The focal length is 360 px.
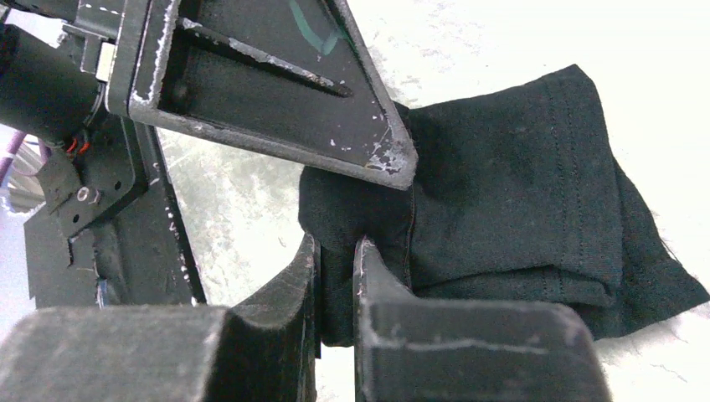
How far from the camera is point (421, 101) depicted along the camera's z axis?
0.185 m

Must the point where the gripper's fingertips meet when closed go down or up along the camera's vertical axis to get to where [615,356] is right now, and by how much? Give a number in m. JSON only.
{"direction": "down", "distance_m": 0.037}

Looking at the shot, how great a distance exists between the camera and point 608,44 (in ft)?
0.523

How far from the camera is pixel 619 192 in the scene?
132 millimetres

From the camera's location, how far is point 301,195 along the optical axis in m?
0.145

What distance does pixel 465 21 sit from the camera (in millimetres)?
190

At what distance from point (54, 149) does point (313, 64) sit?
10.74 inches

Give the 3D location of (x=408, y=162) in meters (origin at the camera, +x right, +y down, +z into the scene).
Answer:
(0.016, -0.013, 0.123)

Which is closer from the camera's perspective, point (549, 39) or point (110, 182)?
point (549, 39)

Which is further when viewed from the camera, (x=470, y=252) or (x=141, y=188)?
(x=141, y=188)

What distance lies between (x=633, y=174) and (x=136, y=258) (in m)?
0.266

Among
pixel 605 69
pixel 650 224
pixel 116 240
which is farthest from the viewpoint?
pixel 116 240

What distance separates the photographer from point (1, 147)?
12.48 inches

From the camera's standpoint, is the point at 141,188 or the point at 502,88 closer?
the point at 502,88

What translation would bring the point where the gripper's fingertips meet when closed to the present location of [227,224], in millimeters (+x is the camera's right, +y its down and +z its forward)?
(-72, -4, 60)

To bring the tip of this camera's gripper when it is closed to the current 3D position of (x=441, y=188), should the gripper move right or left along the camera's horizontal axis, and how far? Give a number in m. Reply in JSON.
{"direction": "right", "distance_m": 0.040}

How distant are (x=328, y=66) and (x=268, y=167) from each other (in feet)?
0.371

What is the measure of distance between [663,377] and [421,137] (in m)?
0.122

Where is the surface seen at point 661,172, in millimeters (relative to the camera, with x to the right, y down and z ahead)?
(115, -10, 138)

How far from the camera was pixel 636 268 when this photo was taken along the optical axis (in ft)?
0.407

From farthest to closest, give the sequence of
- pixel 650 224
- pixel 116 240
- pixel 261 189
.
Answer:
1. pixel 116 240
2. pixel 261 189
3. pixel 650 224

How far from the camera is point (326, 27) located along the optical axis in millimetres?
105

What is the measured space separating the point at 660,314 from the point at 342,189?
0.381 ft

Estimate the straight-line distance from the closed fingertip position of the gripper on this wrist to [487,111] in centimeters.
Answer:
8.2

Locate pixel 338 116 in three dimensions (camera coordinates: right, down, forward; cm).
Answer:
(-0.7, -2.5, 11.2)

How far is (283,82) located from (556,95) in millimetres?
107

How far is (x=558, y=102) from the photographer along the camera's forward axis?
0.142m
